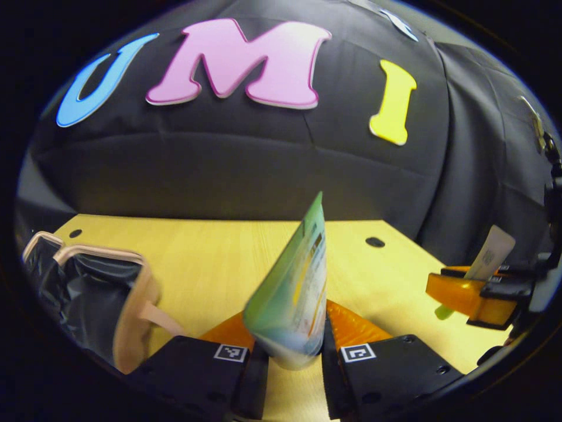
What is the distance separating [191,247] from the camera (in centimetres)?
36.3

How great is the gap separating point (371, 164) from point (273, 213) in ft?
1.001

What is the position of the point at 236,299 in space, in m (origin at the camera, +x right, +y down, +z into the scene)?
(-0.070, 0.151, 0.250)

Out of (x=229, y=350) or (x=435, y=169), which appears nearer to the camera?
(x=229, y=350)

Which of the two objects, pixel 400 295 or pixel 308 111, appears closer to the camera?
pixel 400 295

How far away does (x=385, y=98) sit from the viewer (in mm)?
352

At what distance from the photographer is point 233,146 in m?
0.365

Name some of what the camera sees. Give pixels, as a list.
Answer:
- green tube (296, 287)
- white tube (492, 252)
- suitcase (127, 305)

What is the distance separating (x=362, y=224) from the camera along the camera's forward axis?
53.4cm

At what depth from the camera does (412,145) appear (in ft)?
1.440

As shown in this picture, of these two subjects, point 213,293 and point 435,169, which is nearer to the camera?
point 213,293

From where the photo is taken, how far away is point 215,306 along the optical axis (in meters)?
0.230

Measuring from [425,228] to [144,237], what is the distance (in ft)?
3.225

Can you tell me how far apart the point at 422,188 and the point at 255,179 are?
582 mm

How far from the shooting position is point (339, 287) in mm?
283

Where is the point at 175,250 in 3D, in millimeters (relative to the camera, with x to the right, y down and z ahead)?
(-226, 93, 346)

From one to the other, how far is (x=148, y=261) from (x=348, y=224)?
0.523m

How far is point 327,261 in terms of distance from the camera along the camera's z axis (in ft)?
1.171
